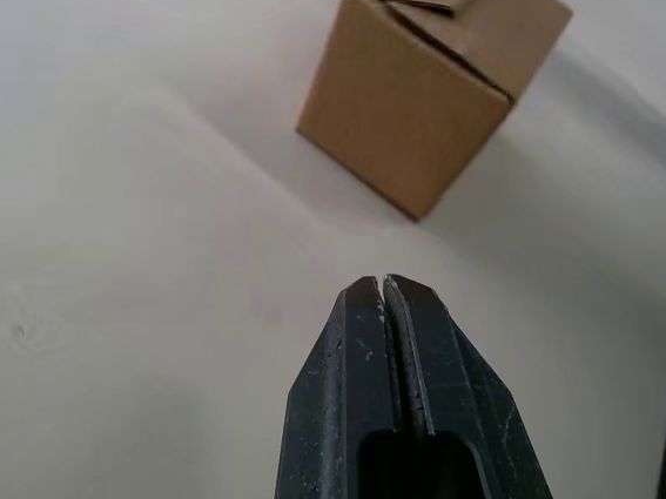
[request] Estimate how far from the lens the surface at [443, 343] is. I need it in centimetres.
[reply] 6.8 centimetres
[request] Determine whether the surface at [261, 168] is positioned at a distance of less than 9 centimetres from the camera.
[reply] No
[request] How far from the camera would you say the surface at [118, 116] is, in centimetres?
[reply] 15.5 centimetres
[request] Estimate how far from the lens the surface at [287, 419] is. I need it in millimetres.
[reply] 63 millimetres
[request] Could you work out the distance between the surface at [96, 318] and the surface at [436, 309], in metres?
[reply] 0.089 metres
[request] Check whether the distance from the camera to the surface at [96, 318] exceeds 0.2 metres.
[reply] No
